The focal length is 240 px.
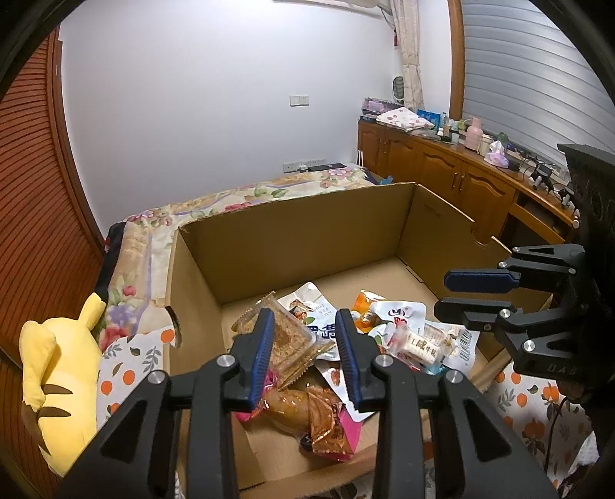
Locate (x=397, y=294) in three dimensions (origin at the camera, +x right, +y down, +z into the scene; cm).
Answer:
(12.1, 5.3, 29.4)

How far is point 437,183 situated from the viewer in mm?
1349

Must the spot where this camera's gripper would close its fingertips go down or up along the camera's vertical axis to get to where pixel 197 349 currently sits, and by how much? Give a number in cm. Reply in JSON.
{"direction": "down", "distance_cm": 3.6}

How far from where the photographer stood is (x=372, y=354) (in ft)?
0.267

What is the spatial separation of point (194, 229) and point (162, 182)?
1.789 metres

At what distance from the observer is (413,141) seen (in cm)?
141.8

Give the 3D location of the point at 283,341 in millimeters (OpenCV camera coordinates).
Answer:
(-20, 79, 205)

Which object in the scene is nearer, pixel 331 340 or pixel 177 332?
pixel 177 332

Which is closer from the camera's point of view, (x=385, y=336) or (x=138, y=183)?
(x=385, y=336)

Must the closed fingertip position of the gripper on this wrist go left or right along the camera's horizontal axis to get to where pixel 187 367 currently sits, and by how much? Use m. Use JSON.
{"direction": "left", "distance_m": 0.075}

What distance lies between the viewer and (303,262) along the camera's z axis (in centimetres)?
29.3

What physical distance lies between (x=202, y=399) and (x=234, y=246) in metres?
0.203

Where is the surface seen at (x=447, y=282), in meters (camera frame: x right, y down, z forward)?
(0.106, 0.020, 0.154)

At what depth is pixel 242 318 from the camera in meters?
0.239

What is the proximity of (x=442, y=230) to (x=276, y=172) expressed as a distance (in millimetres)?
1868

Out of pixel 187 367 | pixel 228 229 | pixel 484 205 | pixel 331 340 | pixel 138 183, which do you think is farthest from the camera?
pixel 138 183

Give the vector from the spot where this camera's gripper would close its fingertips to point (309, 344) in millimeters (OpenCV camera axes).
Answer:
(4, 44, 69)

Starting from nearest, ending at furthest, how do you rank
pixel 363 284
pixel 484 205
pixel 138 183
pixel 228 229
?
1. pixel 228 229
2. pixel 363 284
3. pixel 484 205
4. pixel 138 183

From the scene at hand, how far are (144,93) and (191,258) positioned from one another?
5.828ft

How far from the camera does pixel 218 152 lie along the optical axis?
1.636 meters

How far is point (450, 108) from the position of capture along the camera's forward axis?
1.312 metres

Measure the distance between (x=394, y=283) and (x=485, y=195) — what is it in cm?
120.2

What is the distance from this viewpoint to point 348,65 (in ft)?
4.989

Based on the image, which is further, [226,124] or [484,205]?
[226,124]

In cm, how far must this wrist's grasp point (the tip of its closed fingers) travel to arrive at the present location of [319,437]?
9.6

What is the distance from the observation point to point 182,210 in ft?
3.406

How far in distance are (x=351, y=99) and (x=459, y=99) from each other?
0.951 m
